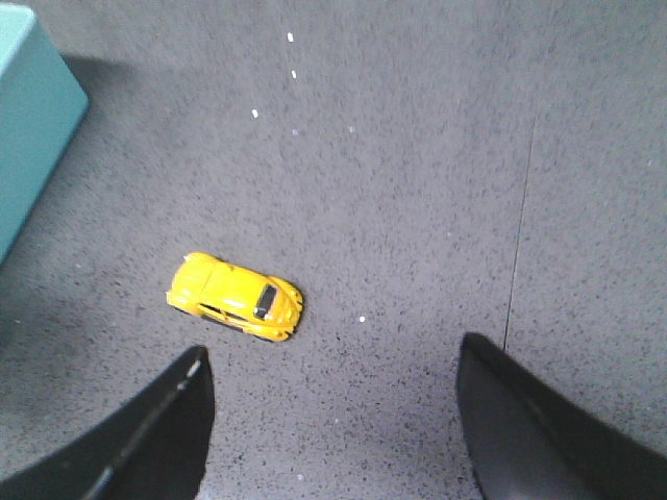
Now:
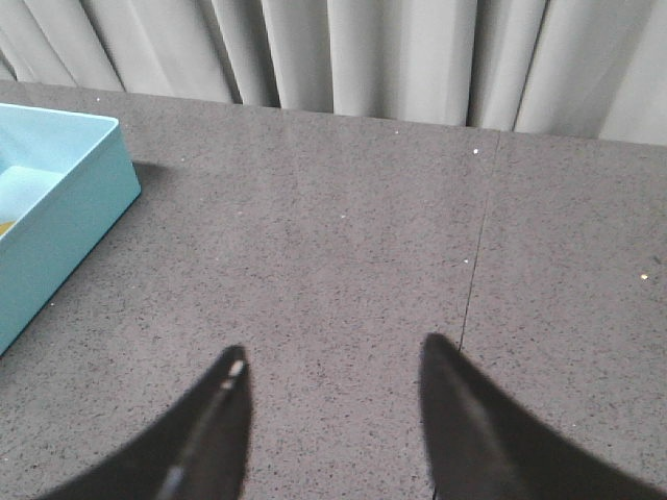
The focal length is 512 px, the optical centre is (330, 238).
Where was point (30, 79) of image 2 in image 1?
out of view
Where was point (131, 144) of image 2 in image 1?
[66, 28]
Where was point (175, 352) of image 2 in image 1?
[165, 328]
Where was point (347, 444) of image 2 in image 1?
[379, 439]
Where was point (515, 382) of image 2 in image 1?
[577, 355]
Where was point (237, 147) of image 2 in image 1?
[203, 26]
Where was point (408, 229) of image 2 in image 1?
[436, 145]
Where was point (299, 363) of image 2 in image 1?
[314, 337]
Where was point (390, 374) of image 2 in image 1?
[424, 349]
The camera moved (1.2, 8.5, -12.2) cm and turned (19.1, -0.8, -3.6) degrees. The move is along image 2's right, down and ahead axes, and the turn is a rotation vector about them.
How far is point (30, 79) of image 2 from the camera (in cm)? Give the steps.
Match in image 1: out of view, so can't triangulate
Estimated depth ~ 88.4 cm
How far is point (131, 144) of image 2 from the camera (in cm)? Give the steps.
Match in image 1: (66, 28)
Lens distortion: small
Corrected for the turn = (66, 28) rotated by (-19.1, 0.8, 3.6) degrees = (102, 196)
Parallax in y = 196 - 144 = 52 px
Pixels from centre = 196 - 238 = -42 px
Depth = (focal length * move down - pixels from centre * move ahead) / parallax = (512 * 8.5 - (-42) * (-12.2)) / 52 = (4352 - 512.4) / 52 = 3839.6 / 52 = 73.8 cm
